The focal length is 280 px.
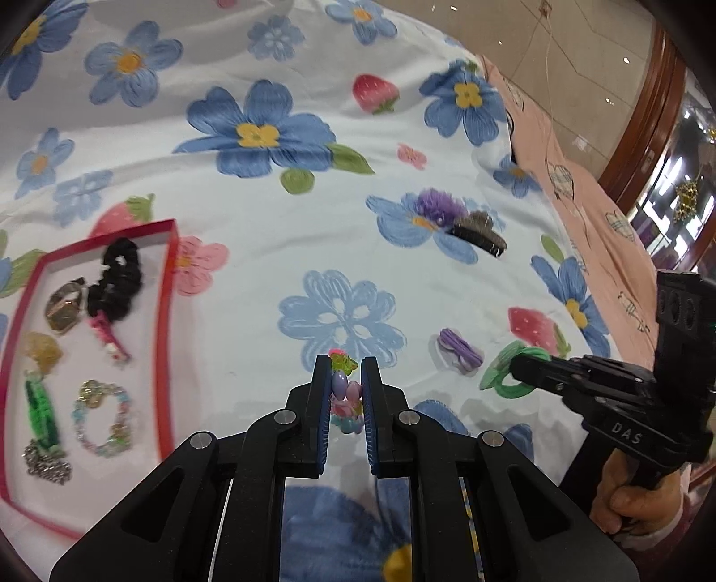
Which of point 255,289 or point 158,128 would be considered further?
point 158,128

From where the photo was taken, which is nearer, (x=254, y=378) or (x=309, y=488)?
(x=309, y=488)

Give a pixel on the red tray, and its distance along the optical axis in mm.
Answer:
(163, 313), 181 mm

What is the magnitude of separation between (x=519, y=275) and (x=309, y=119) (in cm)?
46.6

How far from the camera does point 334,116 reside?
486 mm

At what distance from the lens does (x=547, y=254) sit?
18.48 inches

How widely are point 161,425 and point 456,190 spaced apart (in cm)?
59.8

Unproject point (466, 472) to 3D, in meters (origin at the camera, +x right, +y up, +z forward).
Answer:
(0.036, -0.053, 0.064)

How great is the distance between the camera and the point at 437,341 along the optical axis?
24.7cm

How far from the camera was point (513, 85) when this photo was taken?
0.655m

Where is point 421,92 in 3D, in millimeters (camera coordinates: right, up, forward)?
(183, 485, 516)

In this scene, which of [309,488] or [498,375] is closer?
[309,488]

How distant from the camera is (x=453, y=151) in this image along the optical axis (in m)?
0.568

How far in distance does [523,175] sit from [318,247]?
21.15 inches

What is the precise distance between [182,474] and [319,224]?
28.9cm

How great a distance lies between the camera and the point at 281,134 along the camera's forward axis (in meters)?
0.426

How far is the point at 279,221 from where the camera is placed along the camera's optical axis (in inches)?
11.82

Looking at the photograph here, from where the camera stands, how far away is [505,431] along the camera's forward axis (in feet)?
0.610
